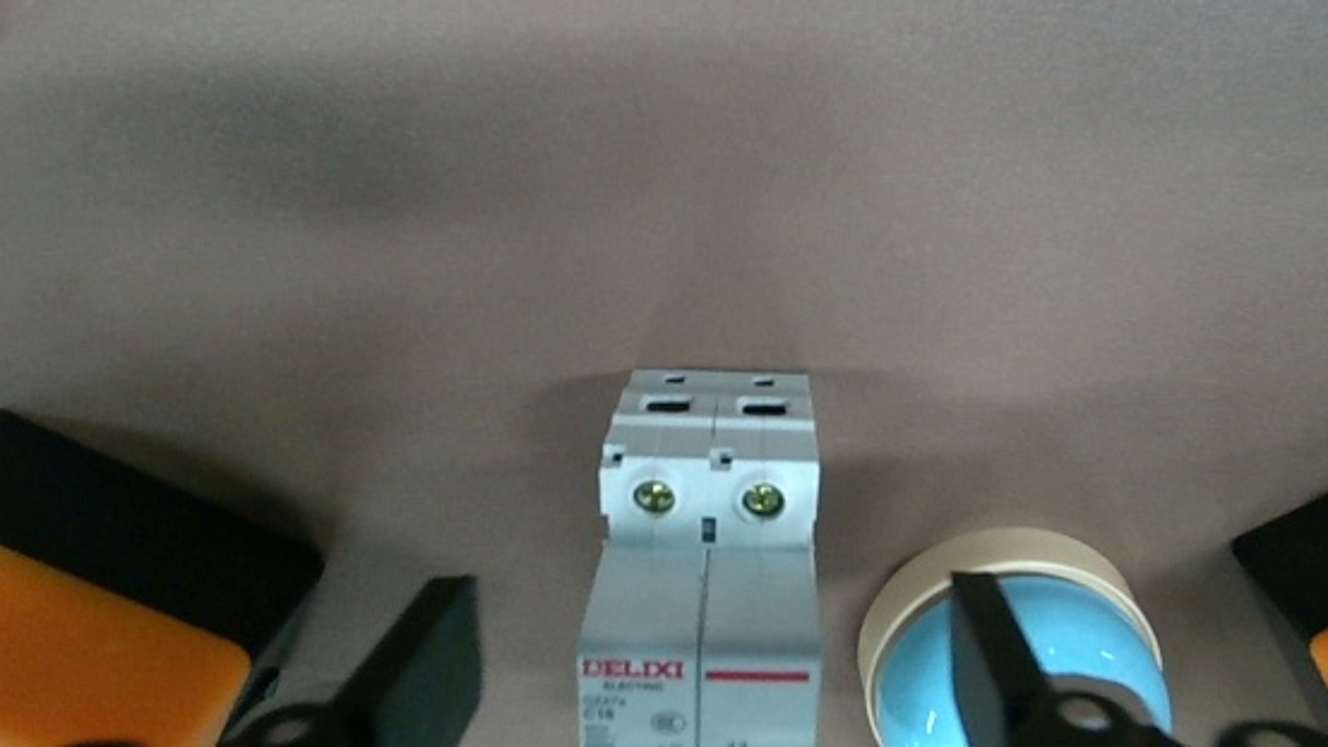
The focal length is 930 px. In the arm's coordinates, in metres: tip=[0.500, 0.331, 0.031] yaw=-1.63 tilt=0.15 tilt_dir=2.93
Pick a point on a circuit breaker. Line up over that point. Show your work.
Circuit breaker: pixel (702, 632)
Going straight down, the gripper lands at: (713, 601)
Gap right in the image ≈ 0.000 m
Gap up in the image ≈ 0.013 m (measured parallel to the ground, though from here the point appears below the landing spot)
Image right, in the arm's axes = (cos(yaw), sin(yaw)) = (cos(-1.63), sin(-1.63)) = (-0.059, -0.998)
Image up, in the arm's axes = (-sin(yaw), cos(yaw)) = (0.998, -0.059)
Move = gap right × image right + gap up × image up = 0.000 × (-0.059, -0.998) + 0.013 × (0.998, -0.059) = (0.013, -0.001) m
Goal = tip + move = (0.500, 0.331) + (0.013, -0.001) = (0.513, 0.330) m
Distance to move = √(0.013² + (-0.001)²) = 0.013 m
Lined up before the move (within 0.02 m)? 0.013 < 0.02, so yes
